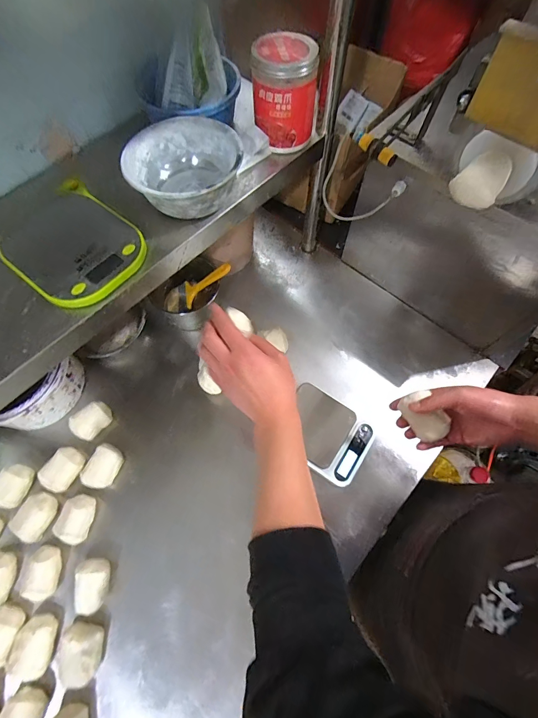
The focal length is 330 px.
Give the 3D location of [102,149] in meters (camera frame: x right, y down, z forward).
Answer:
(-0.288, -0.361, 0.574)

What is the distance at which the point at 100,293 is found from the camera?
440 mm

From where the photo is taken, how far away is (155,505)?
616mm

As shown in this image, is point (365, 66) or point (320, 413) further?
point (365, 66)

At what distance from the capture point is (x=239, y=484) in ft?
2.110

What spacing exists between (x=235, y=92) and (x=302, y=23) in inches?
13.34

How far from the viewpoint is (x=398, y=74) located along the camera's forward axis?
2.459 feet

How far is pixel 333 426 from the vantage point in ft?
2.104

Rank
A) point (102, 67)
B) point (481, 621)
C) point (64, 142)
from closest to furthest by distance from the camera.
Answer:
point (481, 621) < point (102, 67) < point (64, 142)

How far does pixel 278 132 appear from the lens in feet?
1.728

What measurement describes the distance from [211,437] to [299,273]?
44.5 cm

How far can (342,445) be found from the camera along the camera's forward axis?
630mm

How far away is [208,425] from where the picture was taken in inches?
26.24

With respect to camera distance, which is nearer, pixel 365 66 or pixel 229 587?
pixel 229 587

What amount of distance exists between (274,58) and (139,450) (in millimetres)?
673

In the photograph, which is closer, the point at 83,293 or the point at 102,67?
the point at 83,293

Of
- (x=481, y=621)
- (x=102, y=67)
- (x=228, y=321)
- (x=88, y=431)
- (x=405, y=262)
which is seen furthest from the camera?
(x=405, y=262)

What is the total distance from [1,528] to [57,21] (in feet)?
2.593

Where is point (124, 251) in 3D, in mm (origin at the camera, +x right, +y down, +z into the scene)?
(-198, -148, 457)

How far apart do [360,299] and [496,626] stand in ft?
2.160

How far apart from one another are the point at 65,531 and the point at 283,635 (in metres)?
0.483

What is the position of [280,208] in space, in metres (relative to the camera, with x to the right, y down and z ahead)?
(0.032, -0.400, 0.883)

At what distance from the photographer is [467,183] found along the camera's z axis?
1.328 ft
